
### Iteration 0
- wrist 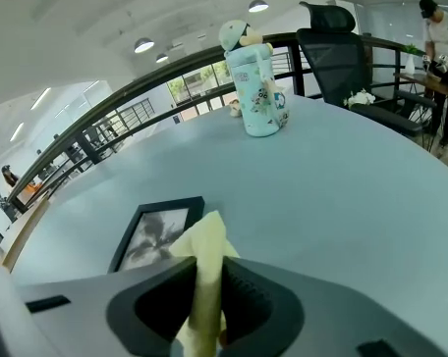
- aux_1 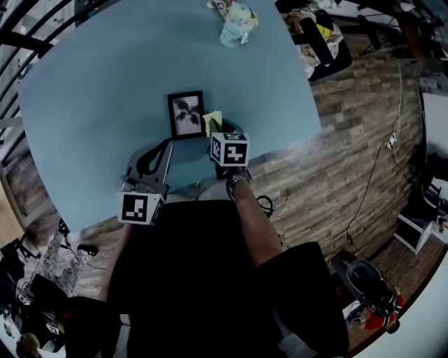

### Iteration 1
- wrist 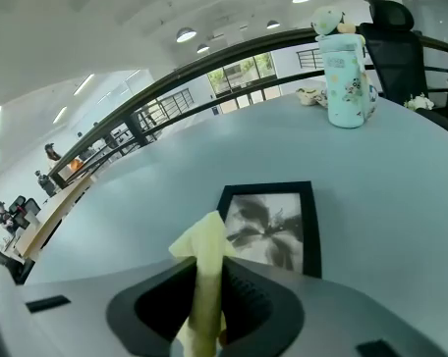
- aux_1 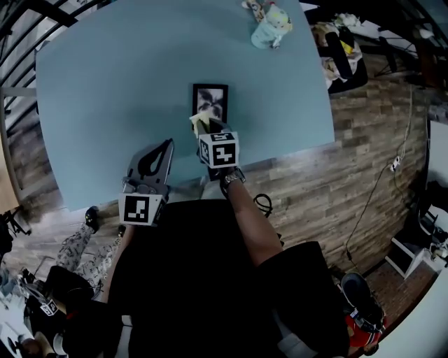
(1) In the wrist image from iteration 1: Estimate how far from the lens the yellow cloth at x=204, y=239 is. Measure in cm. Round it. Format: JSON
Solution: {"estimate_cm": 10}
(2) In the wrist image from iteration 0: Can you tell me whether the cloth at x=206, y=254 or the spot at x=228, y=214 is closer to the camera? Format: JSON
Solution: {"estimate": "cloth at x=206, y=254"}
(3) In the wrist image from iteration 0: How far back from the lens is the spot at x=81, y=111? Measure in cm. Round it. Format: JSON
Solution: {"estimate_cm": 323}
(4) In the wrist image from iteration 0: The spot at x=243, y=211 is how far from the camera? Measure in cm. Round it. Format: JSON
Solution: {"estimate_cm": 17}
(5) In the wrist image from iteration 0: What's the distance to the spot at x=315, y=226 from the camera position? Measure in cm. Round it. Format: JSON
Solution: {"estimate_cm": 13}
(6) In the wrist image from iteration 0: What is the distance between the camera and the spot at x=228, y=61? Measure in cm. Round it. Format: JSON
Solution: {"estimate_cm": 22}
